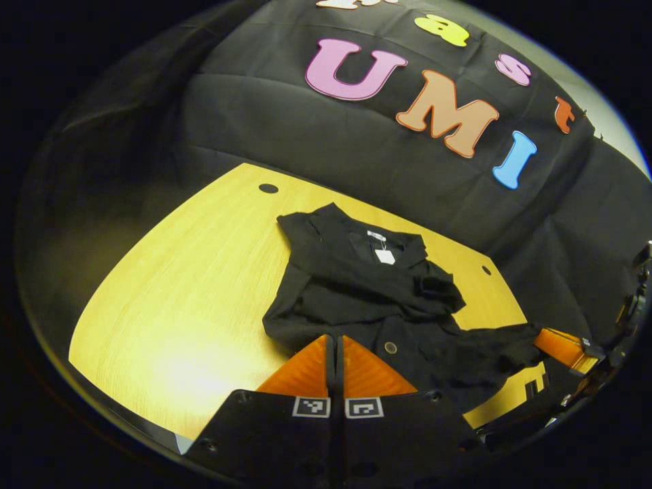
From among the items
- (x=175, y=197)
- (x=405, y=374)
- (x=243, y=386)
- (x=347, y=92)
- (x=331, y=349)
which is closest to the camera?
(x=331, y=349)

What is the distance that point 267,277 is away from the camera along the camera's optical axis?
0.985ft

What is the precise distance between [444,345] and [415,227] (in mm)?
467

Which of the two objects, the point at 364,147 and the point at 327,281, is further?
the point at 364,147

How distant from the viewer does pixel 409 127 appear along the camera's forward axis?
0.558m

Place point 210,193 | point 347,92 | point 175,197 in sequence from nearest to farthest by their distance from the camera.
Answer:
1. point 210,193
2. point 347,92
3. point 175,197

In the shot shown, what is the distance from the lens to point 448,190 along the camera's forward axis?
680 millimetres

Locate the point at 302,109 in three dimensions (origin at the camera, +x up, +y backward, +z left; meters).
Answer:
(0.484, -0.550, 0.080)

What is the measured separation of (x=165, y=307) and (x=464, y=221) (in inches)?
37.51

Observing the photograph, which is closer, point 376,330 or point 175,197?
point 376,330

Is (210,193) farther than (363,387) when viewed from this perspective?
Yes

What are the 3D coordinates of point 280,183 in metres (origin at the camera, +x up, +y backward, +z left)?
(0.189, -0.562, 0.125)

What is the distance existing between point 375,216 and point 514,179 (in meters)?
0.638

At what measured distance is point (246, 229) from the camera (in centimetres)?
36.5

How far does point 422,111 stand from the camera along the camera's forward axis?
51.1cm

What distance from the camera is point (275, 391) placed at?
76mm

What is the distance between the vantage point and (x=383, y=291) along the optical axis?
0.963 feet

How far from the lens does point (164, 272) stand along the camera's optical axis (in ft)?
0.767

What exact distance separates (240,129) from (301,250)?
23.26 inches

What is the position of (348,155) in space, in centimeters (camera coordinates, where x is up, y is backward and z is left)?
(33.0, -64.9, -7.1)

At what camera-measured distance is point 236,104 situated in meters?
0.529

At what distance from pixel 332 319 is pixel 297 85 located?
730mm

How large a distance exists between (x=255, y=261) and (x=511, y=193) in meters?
0.959
